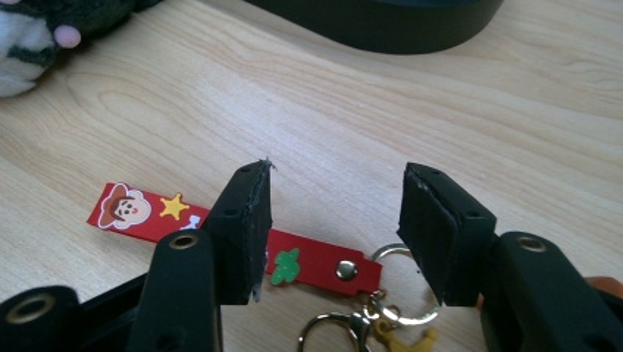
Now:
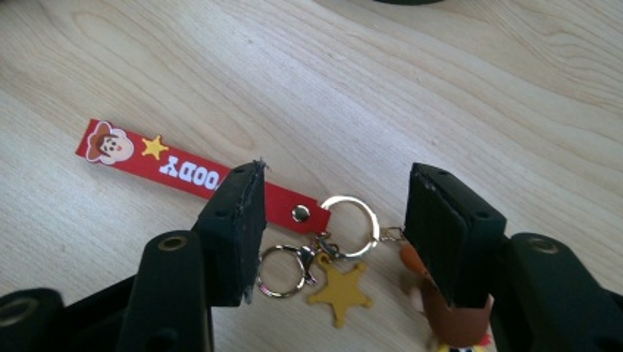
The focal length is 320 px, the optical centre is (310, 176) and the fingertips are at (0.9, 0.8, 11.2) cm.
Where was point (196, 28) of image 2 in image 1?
[216, 94]
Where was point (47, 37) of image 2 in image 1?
[72, 116]
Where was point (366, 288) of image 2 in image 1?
out of view
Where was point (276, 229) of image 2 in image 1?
[319, 295]
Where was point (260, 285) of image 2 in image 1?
out of view
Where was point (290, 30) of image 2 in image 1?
[308, 86]
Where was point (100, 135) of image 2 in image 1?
[115, 198]
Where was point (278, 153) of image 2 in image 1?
[311, 206]
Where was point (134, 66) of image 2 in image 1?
[155, 133]
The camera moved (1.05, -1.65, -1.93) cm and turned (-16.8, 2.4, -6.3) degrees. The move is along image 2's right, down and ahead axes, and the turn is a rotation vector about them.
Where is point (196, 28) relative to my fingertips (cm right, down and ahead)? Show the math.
In image 1: (216, 94)
Lens distortion: small
Corrected for the turn = (216, 94) rotated by (16.8, -2.4, 6.3) degrees = (204, -32)
Disparity in y = -32 − 28 = -60 px
Pixels from centre = -32 − 176 = -208 px
Depth = (focal length × move down − pixels from centre × move ahead) / disparity = (320 × (-1.65) − (-208) × (-1.93)) / (-60) = (-528 − 401.44) / (-60) = -929.44 / (-60) = 15.5 cm
Right of the camera ≈ -5.6 cm
Down from the camera ≈ -7.3 cm
From the fingertips = (right, down, depth) − fingertips = (-5.6, -7.3, 15.5) − (0.9, 0.8, 11.2) = (-6.5, -8.1, 4.3) cm
Would closing now pinch that exact spot? no
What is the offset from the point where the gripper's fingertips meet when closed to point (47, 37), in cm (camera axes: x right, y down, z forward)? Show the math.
In image 1: (72, 116)
Lens distortion: small
Corrected for the turn = (72, 116) rotated by (16.8, -2.4, 6.3) degrees = (34, -27)
Disparity in y = -27 − 37 = -64 px
Pixels from centre = -27 − 176 = -203 px
Depth = (focal length × move down − pixels from centre × move ahead) / disparity = (320 × (-1.65) − (-203) × (-1.93)) / (-64) = (-528 − 391.79) / (-64) = -919.79 / (-64) = 14.4 cm
Right of the camera ≈ -11.9 cm
Down from the camera ≈ -6.4 cm
From the fingertips = (right, down, depth) − fingertips = (-11.9, -6.4, 14.4) − (0.9, 0.8, 11.2) = (-12.8, -7.2, 3.2) cm
Would closing now pinch that exact spot? no
